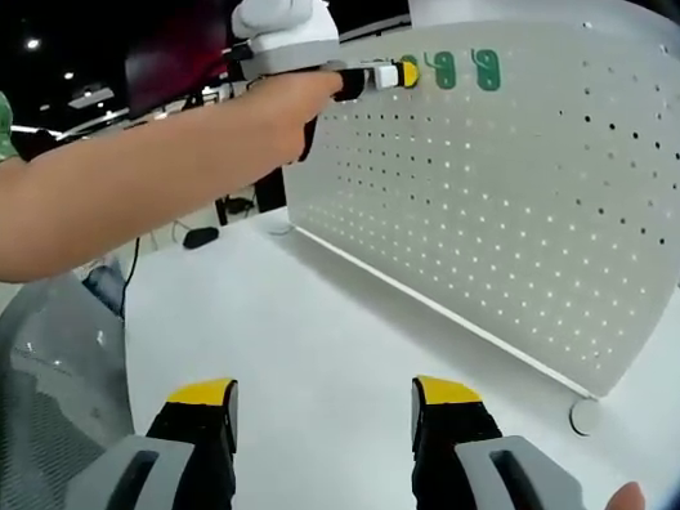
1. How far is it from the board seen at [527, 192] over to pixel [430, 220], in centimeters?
roughly 13.7 cm
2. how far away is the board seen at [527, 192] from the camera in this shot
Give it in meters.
roughly 0.218 m
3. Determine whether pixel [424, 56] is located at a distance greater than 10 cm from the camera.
yes
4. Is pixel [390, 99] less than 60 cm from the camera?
yes
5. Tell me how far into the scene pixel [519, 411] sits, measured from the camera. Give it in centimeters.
roughly 21.1 cm
